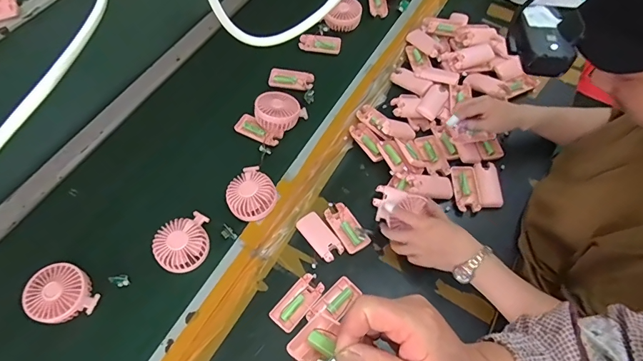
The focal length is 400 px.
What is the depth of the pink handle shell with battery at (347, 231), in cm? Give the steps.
Endpoints: (329, 203), (361, 249)
Real size ~ 10.1 cm
Apparent size = sqrt((361 - 329)**2 + (249 - 203)**2) = 56 px
Distance from the camera = focal length * real size / apparent size = 400 * 10.1 / 56 = 72.1 cm
